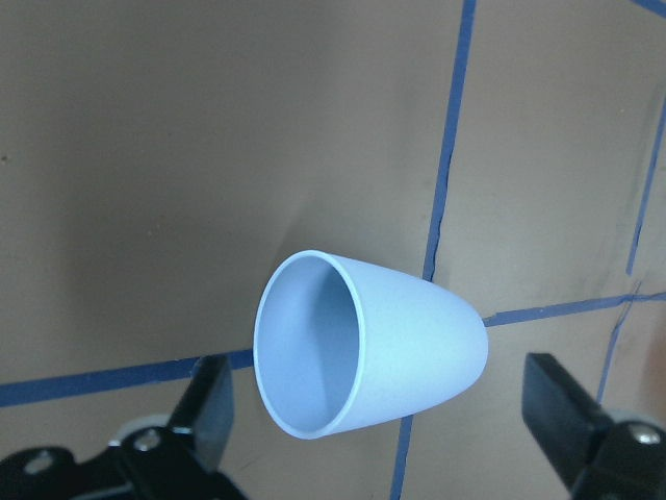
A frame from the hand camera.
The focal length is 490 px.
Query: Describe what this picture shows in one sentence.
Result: A pale cup lies on its side on a flat grey-brown surface marked with blue lines, with dark gripper fingers visible at the bottom edge.
Query: Find the difference in distance from the camera, the spot at (646, 390) versus the spot at (548, 399). I need it in cm. Tell me briefly.
Result: The spot at (646, 390) is 34.6 cm farther back.
Query: What's the z-distance of the spot at (196, 39) from the camera in cm? Tell me briefly.
Result: It's 17.5 cm away.
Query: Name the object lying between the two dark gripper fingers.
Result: A cup on its side
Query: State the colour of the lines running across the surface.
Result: Blue
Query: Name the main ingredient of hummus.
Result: Chickpeas
Query: Check whether the distance from the camera to the cup at (395, 353) is below 9 cm. True or false?
Result: False
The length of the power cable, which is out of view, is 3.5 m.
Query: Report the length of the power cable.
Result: The power cable is 3.5 m long.
